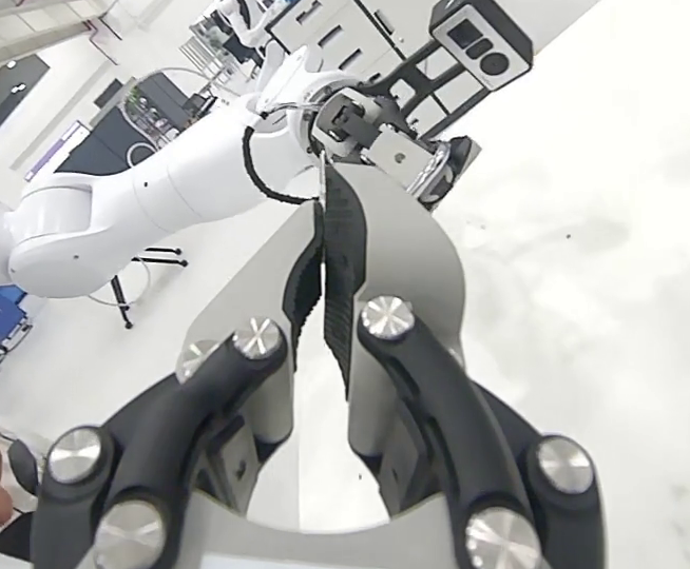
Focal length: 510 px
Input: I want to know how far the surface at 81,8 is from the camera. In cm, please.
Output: 551 cm
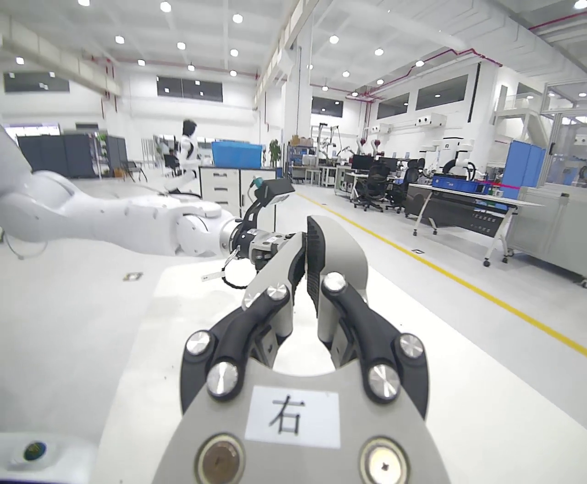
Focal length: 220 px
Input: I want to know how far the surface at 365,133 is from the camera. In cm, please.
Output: 723 cm
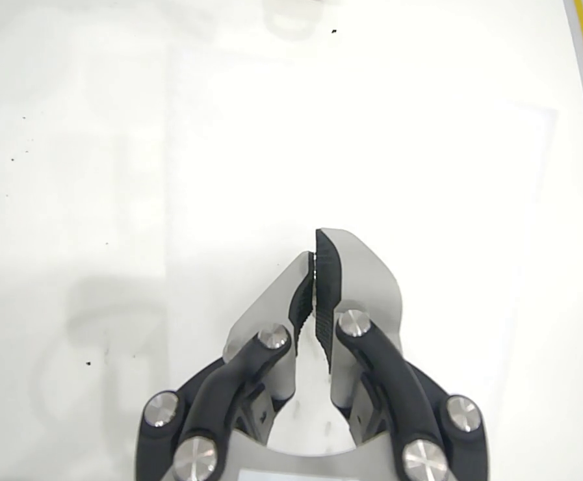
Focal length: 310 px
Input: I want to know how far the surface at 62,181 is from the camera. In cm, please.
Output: 17 cm
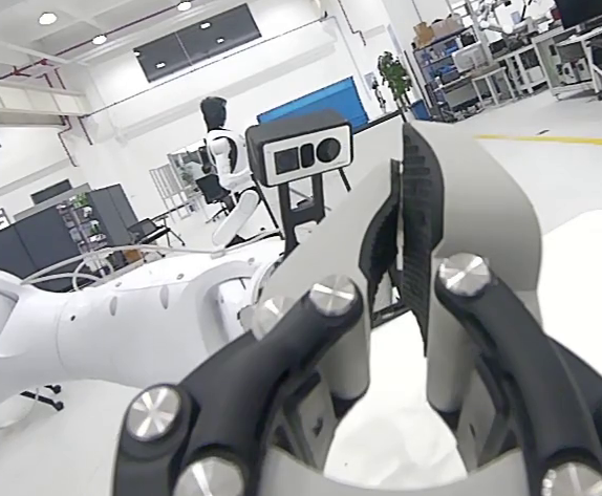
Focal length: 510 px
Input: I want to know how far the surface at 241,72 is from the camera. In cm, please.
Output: 667 cm
